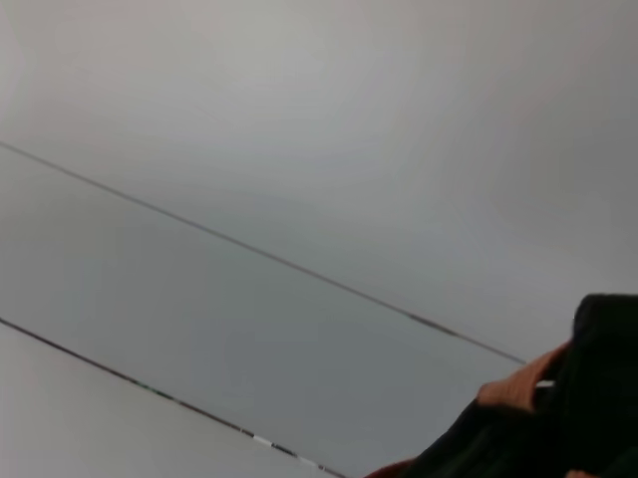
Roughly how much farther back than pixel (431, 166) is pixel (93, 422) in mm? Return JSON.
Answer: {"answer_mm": 420}
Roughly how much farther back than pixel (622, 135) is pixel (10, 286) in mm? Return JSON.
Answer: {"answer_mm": 464}
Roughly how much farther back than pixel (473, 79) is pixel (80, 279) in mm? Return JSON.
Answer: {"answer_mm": 367}
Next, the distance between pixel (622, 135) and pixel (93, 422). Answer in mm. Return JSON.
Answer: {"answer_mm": 789}
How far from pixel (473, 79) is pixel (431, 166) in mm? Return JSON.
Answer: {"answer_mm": 78}
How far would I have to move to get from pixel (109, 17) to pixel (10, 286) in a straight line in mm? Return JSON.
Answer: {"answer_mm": 525}
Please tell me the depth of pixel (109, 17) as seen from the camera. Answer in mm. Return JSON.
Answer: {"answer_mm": 468}
